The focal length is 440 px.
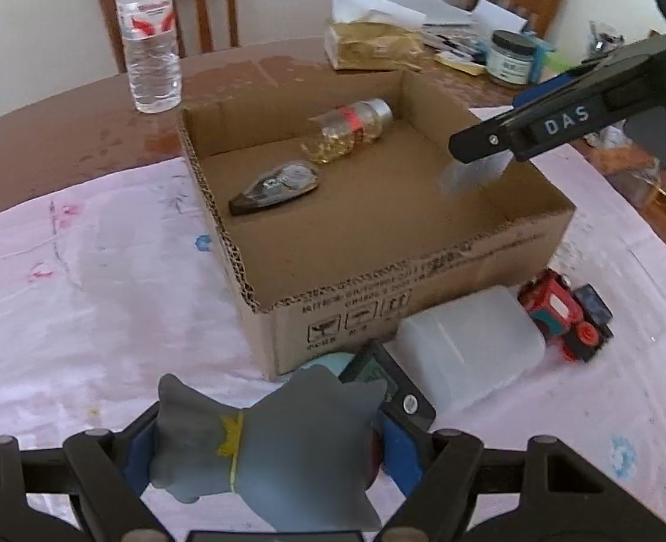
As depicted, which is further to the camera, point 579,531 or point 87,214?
point 87,214

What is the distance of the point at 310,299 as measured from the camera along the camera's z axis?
0.22 meters

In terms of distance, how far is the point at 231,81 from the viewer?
1.800 ft

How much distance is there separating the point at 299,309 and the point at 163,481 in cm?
12.3

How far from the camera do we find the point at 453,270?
0.877 ft

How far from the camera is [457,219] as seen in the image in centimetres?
36.5

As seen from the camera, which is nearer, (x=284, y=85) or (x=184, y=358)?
(x=184, y=358)

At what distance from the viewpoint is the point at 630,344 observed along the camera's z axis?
1.017 feet

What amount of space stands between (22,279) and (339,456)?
323 mm

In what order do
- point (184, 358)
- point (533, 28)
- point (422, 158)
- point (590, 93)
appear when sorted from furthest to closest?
point (533, 28) → point (422, 158) → point (184, 358) → point (590, 93)

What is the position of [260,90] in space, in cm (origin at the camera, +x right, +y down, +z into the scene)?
(-6.3, -16.8, 38.3)

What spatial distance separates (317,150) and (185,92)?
25.6 cm

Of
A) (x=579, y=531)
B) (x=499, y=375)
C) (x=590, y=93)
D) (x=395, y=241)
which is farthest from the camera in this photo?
(x=395, y=241)

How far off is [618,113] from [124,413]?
30.9 centimetres

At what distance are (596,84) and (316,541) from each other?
0.20m

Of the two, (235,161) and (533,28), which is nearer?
(235,161)

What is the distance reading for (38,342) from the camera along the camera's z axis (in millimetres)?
266

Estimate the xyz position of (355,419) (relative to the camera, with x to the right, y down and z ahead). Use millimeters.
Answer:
(7, 43, 124)

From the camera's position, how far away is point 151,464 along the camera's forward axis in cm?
11.0

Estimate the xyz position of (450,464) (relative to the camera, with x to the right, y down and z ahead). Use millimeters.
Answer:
(25, 39, 82)

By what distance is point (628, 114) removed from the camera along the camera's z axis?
15.3cm

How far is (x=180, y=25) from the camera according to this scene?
1052 mm

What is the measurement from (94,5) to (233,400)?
3.929 feet
